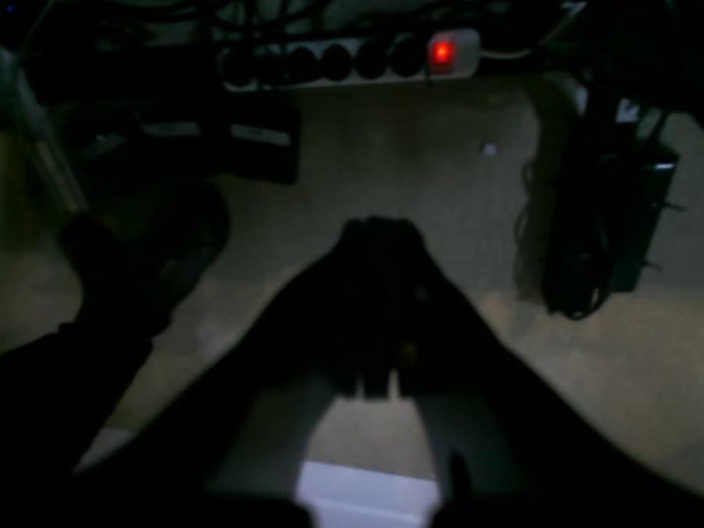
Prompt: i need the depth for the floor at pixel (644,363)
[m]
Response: That's 0.630 meters.

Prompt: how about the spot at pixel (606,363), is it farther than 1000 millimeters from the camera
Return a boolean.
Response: False

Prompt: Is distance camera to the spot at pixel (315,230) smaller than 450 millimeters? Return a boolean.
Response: False

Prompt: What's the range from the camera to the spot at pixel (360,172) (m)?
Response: Roughly 0.589 meters from the viewpoint.

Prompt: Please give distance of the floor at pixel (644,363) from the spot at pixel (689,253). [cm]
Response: Best guess: 19.5 centimeters.

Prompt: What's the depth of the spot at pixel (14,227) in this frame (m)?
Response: 0.715 meters.

